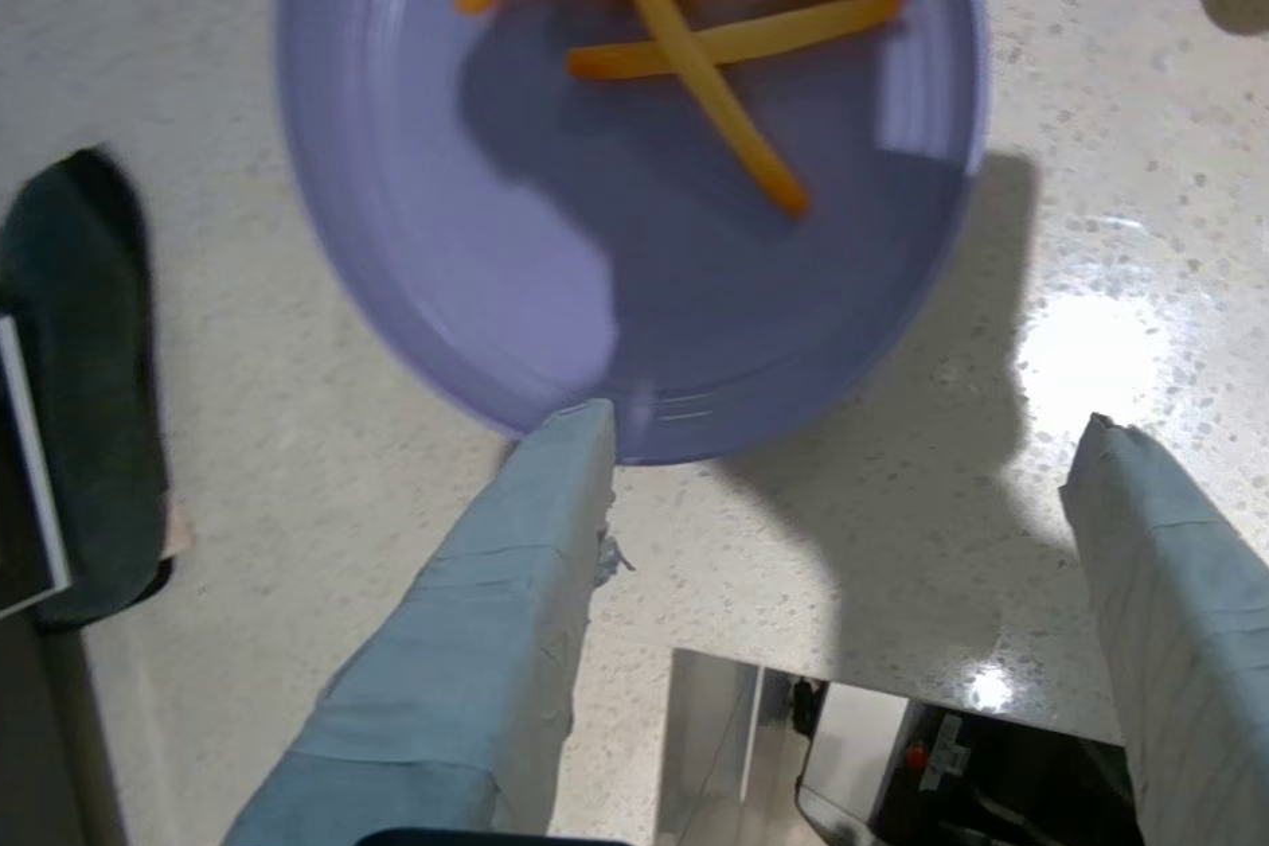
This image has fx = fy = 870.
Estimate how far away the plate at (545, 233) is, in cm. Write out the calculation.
True size ≈ 18.5 cm
Edges: (316, 233), (957, 233)
Size in pixels = 957 - 316 = 641 px
Distance = focal length × true size / size in pixels = 870 × 18.5 / 641 = 25.1 cm
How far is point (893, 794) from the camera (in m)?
0.31
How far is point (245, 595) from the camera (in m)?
0.33
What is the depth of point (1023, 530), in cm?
27.0
